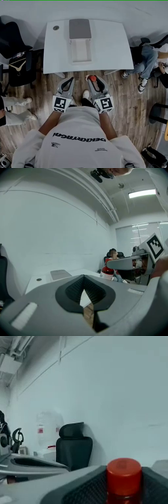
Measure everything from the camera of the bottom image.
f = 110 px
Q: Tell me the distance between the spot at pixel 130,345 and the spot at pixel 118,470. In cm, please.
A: 104.0 cm
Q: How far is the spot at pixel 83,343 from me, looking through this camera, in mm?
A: 1257 mm
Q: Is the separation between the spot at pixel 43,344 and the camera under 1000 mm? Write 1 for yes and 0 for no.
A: 0
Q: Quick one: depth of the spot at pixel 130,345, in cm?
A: 79.2 cm
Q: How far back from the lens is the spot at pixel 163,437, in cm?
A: 62.2 cm
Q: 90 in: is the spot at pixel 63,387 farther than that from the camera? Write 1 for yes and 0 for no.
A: 0
